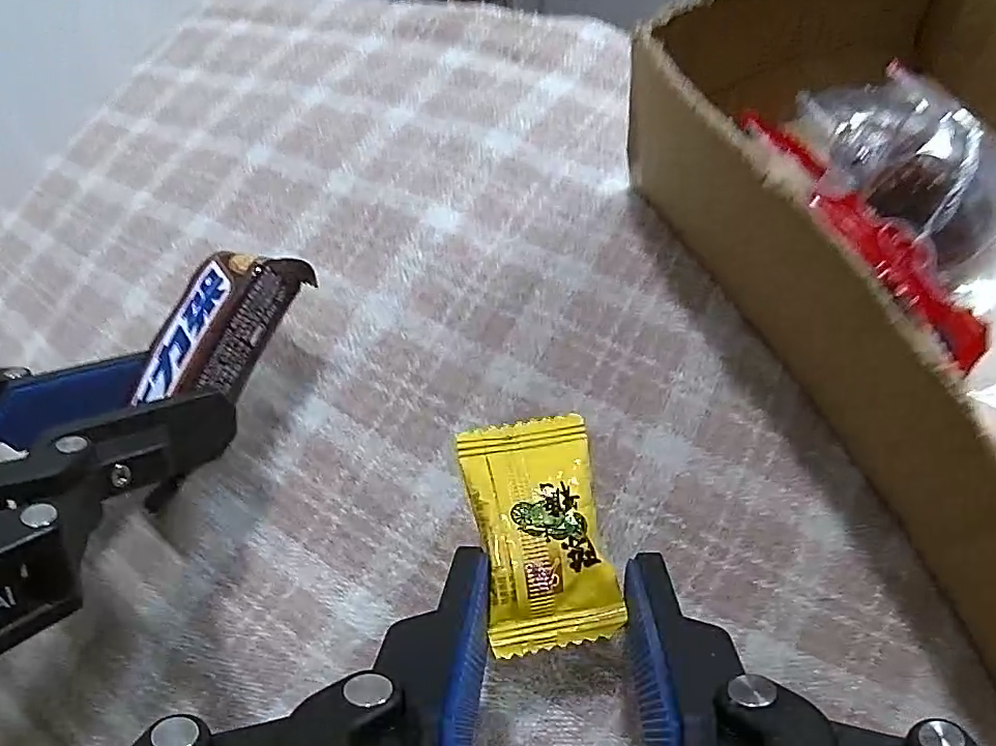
At its longest, the yellow candy at (555,592) measures roughly 45 mm.
The estimated width of the yellow candy at (555,592) is 22 mm.
The distance between the lens and the yellow candy at (555,592) is 119 mm.
